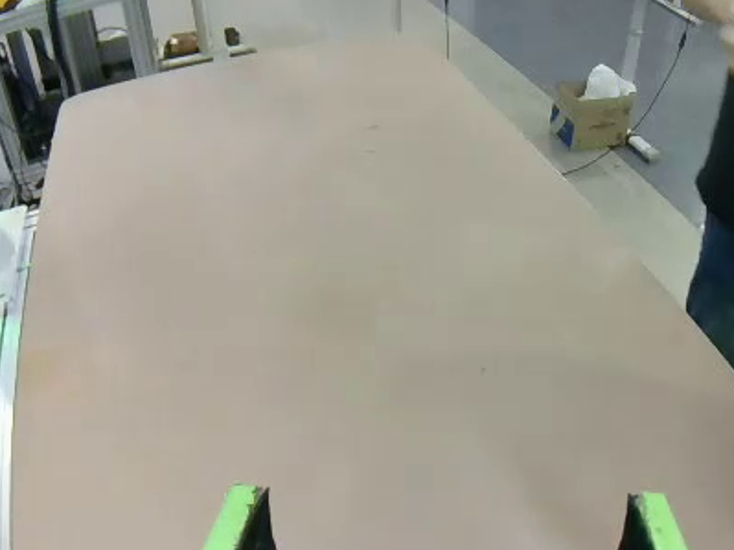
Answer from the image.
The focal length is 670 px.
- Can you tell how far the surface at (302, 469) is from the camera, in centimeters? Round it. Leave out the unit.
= 46
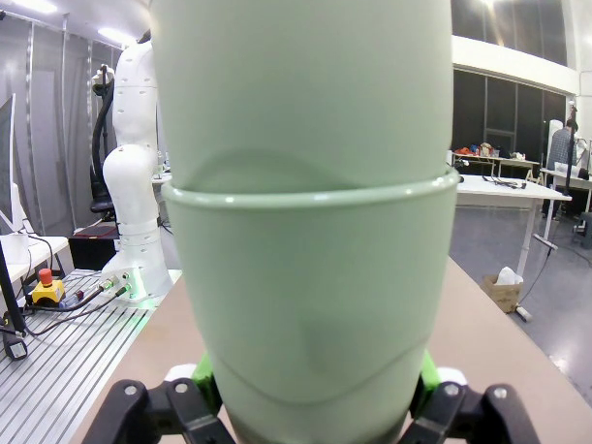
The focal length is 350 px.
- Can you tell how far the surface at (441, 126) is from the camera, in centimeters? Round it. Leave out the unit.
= 7
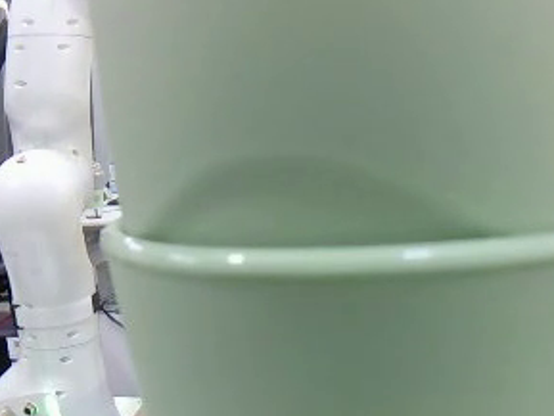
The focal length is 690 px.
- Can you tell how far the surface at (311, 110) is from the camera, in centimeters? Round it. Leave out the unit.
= 6
